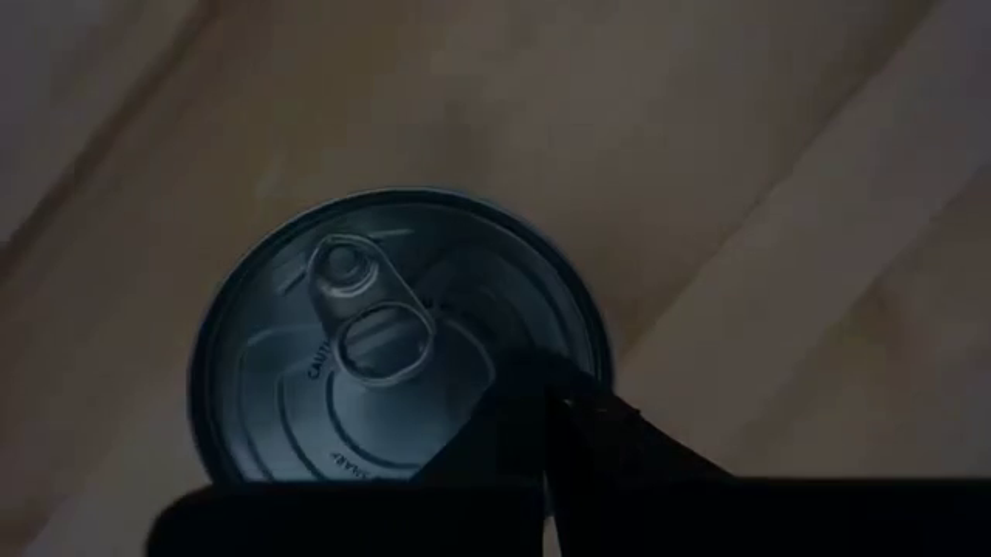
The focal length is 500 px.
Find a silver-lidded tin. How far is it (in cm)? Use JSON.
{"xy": [373, 308], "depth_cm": 11.6}
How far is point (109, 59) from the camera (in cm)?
10.7
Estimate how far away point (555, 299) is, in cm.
12.2
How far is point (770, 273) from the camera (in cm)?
13.6
